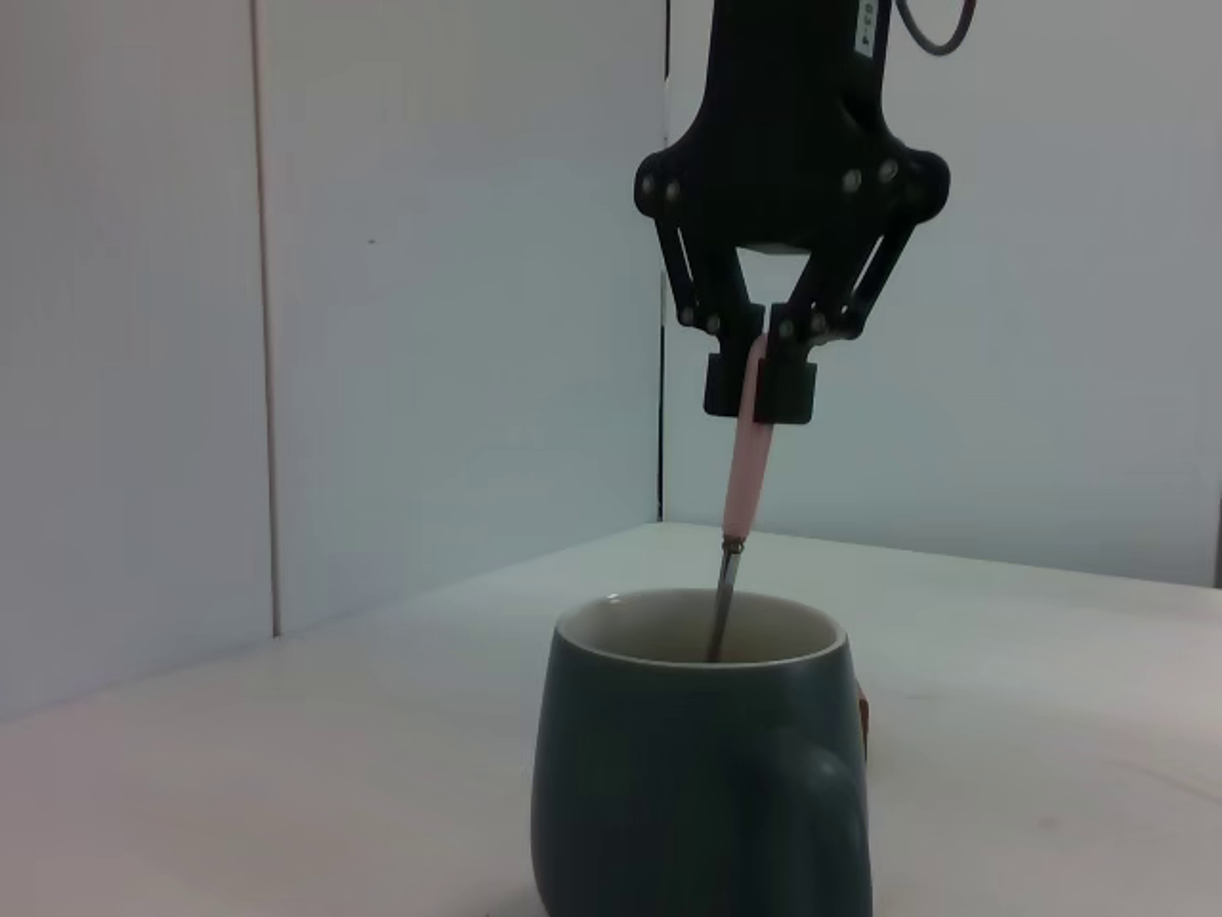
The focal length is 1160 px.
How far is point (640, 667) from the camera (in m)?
0.27
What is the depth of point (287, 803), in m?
0.42
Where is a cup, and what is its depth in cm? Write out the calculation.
Position in the image: (697, 767)
Edge pixels: (539, 728), (860, 728)
Apparent size = 860 - 539 = 321 px
True size ≈ 8.1 cm
Distance from the camera = focal length * true size / apparent size = 1160 * 8.1 / 321 = 29.3 cm
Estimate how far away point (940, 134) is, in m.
0.83
